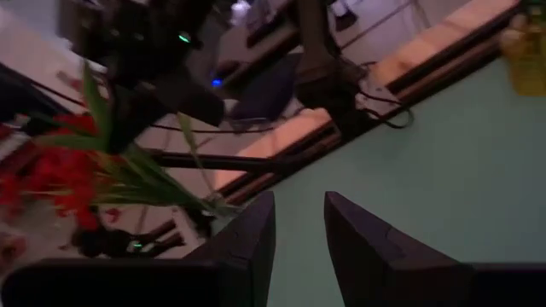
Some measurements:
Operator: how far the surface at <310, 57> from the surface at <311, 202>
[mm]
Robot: Just about 234 mm.
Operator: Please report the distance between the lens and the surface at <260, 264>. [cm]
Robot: Estimated at 6.7 cm.
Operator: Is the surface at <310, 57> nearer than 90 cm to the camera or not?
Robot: yep
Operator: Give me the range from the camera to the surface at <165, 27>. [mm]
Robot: Roughly 252 mm from the viewpoint.
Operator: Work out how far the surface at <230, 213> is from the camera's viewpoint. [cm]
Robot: Maybe 48.4 cm.
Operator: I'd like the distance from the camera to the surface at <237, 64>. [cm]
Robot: Roughly 95.1 cm.
